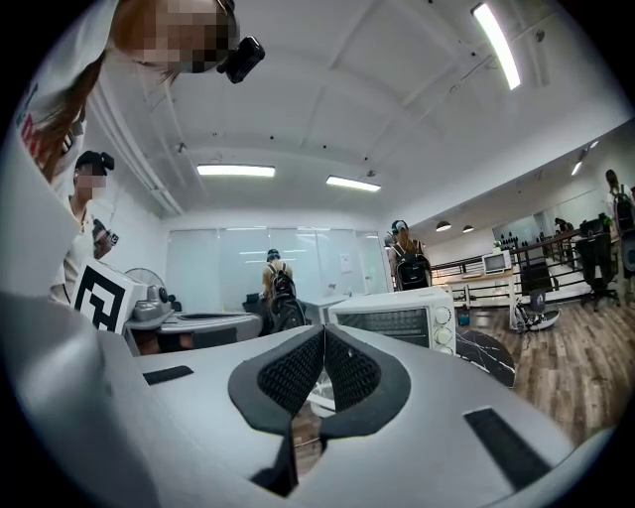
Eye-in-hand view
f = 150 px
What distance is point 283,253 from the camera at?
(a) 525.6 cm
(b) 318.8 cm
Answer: b
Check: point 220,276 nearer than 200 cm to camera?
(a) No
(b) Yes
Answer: a
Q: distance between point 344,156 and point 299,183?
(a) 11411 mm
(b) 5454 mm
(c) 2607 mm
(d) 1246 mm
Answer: d
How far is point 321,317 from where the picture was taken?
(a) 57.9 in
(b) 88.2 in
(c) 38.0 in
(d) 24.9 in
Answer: b
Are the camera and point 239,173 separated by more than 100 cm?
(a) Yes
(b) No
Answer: a
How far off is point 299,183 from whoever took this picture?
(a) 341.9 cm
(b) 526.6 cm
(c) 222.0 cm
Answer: a
